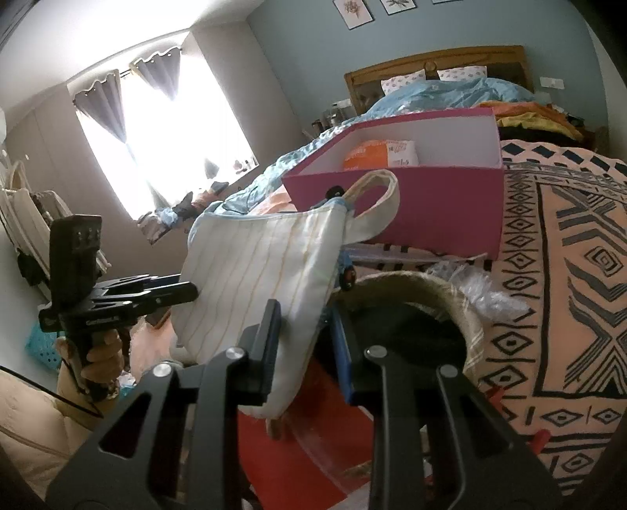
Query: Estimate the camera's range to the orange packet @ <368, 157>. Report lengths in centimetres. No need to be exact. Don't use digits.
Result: Thirty-eight centimetres
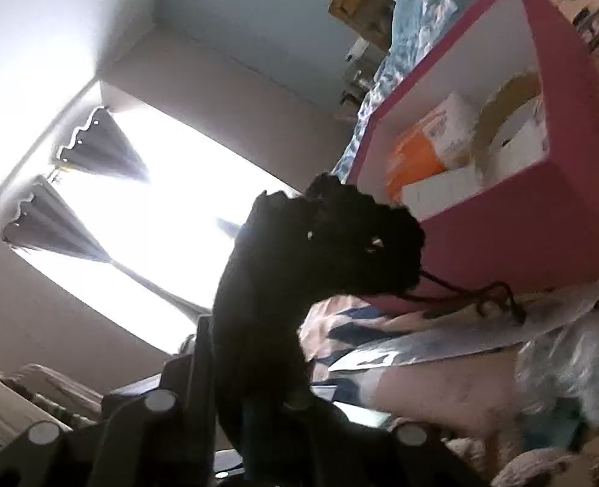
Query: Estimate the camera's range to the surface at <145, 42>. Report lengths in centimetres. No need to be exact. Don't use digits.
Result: Two hundred sixty-six centimetres
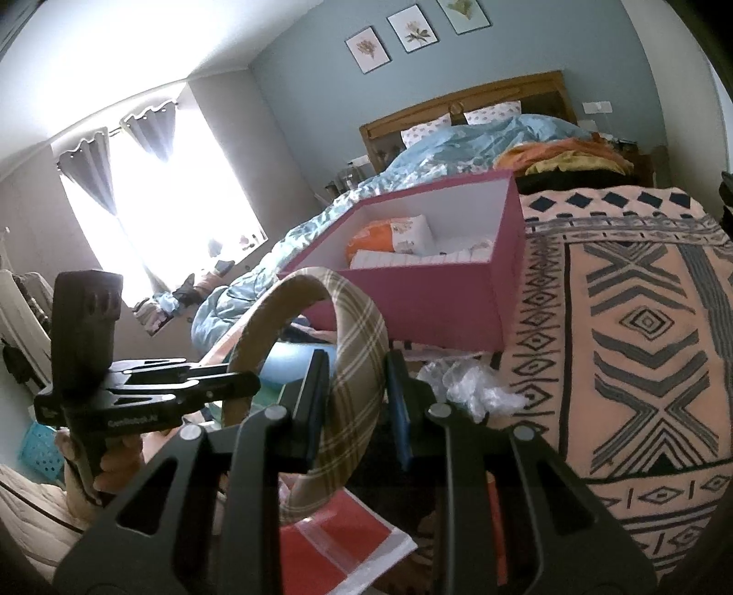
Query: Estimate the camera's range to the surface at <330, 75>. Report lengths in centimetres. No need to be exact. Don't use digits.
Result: Two hundred four centimetres
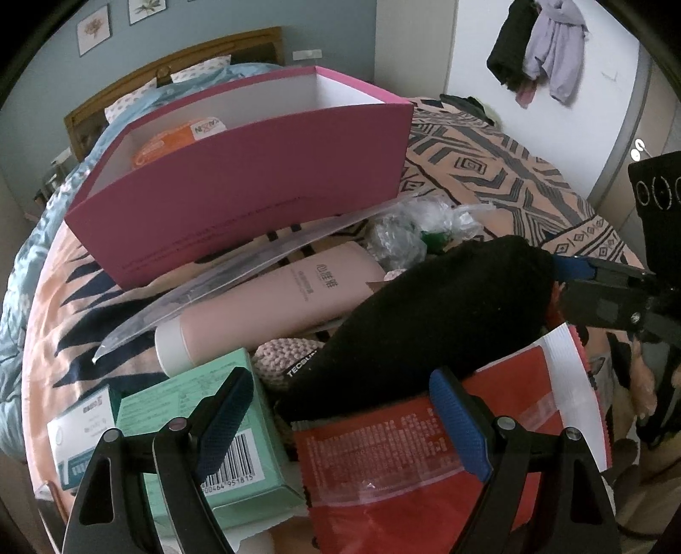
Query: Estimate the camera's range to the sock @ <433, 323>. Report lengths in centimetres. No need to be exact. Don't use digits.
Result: Twelve centimetres
